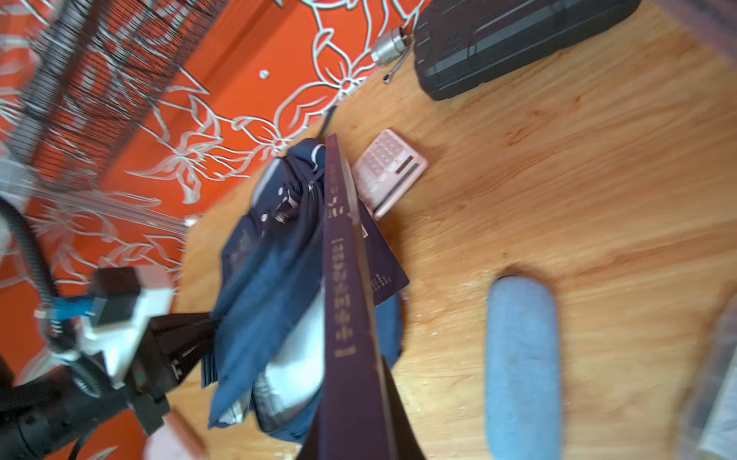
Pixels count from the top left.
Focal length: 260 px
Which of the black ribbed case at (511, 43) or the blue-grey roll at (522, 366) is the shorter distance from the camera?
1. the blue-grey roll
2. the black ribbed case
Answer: 1
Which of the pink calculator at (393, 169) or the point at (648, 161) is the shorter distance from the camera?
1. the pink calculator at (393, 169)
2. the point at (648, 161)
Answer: 2
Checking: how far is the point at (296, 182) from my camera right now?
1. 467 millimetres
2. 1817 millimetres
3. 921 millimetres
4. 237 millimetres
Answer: 1
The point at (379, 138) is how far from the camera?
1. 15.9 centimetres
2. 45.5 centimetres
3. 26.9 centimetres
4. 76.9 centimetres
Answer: 2
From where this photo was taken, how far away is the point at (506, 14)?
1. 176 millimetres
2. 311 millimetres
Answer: 2
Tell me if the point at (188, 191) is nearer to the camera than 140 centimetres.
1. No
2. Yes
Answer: 2
